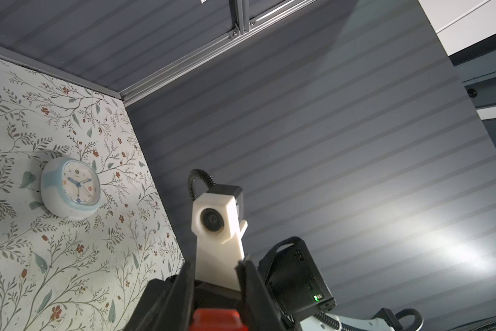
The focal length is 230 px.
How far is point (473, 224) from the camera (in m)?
0.619
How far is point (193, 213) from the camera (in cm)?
18.4
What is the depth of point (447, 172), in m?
0.633
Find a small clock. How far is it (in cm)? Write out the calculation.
Location: (69, 179)
Endpoints: (70, 158), (70, 219)
Apparent span = 219 − 158 = 61 px
Actual span ≈ 9.8 cm
Depth = focal length × actual span ÷ apparent span = 230 × 9.8 ÷ 61 = 37.0 cm
